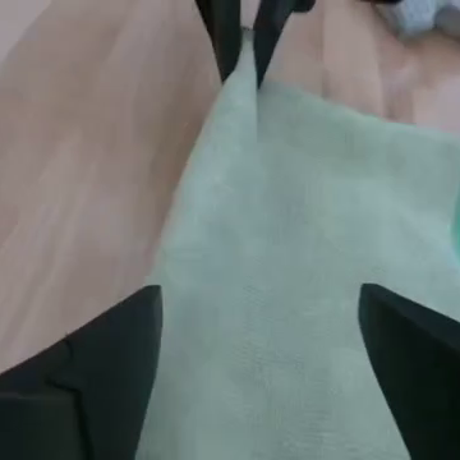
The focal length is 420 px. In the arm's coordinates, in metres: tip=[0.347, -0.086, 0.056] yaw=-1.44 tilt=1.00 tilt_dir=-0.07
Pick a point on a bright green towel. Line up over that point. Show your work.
Bright green towel: pixel (320, 210)
Where the gripper would land: (206, 373)
Error right in the image ≈ 0.058 m
Error up in the image ≈ 0.088 m
Image right, in the arm's axes = (cos(yaw), sin(yaw)) = (cos(-1.44), sin(-1.44)) = (0.130, -0.991)
Image up, in the arm's axes = (-sin(yaw), cos(yaw)) = (0.991, 0.130)
Move = error right · image right + error up · image up = 0.058 · (0.130, -0.991) + 0.088 · (0.991, 0.130) = (0.095, -0.046) m
Goal = tip + move = (0.347, -0.086) + (0.095, -0.046) = (0.442, -0.132) m
Length of the move = √(0.095² + (-0.046)²) = 0.106 m
Lined up already (within 0.02 m)? 0.106 ≥ 0.02, so no
